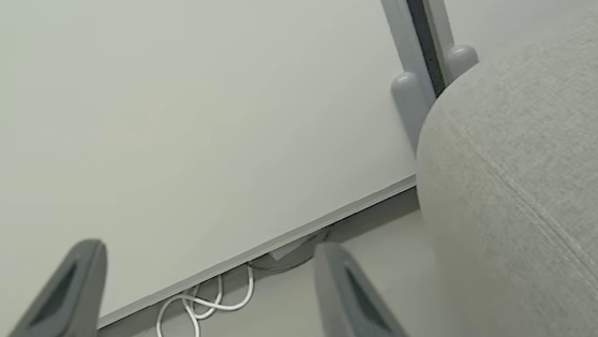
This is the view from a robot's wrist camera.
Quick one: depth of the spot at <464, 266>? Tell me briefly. Approximately 41.7 cm.
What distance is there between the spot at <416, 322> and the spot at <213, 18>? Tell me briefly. Best guess: 48.3 cm.
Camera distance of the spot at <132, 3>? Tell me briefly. Looks like 65.8 cm.
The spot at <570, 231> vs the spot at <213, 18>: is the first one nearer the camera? Yes
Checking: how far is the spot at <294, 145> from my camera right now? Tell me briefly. About 78.9 cm from the camera.
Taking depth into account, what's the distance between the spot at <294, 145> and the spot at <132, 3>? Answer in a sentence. The distance is about 29.7 cm.
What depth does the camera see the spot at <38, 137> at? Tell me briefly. 70.2 cm.
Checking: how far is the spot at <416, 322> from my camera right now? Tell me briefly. Around 71.4 cm.
